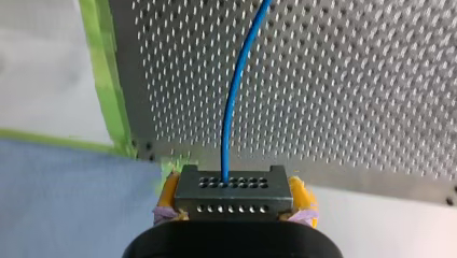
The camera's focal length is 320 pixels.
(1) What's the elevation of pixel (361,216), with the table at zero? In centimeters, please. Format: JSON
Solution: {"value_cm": 0.0}
